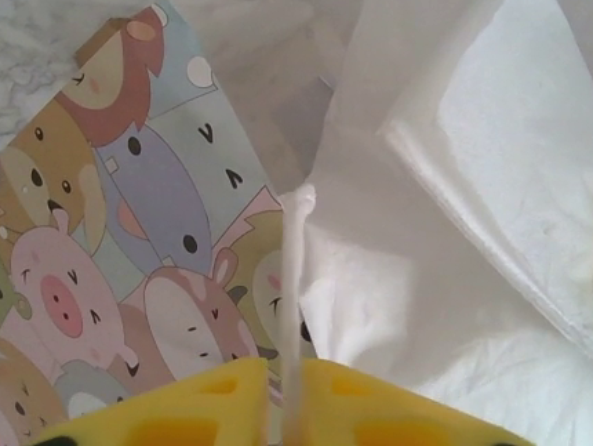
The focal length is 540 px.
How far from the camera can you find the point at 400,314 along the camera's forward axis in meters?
0.156

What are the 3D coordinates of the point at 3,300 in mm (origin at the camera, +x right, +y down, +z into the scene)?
(-128, 34, 231)

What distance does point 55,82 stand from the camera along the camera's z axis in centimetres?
46.1

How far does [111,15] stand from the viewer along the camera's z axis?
0.555m

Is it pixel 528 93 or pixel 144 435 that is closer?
pixel 144 435

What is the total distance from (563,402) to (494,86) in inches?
3.72

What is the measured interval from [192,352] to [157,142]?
72mm

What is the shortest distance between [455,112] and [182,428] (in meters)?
0.097

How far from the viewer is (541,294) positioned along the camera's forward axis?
138 mm

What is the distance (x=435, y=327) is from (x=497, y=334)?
17mm

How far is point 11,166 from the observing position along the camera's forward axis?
0.668ft

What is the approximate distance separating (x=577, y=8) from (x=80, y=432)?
0.604 meters

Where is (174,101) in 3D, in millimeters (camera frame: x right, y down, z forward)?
(-37, -36, 160)

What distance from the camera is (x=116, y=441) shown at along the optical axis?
6.4 centimetres

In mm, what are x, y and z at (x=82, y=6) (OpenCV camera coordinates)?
(-213, -215, 525)

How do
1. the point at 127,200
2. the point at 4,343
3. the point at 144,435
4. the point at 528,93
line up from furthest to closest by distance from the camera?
the point at 4,343 → the point at 127,200 → the point at 528,93 → the point at 144,435

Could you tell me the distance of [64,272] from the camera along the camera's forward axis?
20.5 cm

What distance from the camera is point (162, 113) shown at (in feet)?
0.538

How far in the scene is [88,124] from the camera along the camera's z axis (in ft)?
0.587

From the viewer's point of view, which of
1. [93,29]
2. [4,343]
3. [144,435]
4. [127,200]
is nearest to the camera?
[144,435]

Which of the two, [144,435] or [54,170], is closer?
[144,435]

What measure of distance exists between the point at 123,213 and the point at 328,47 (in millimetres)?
125
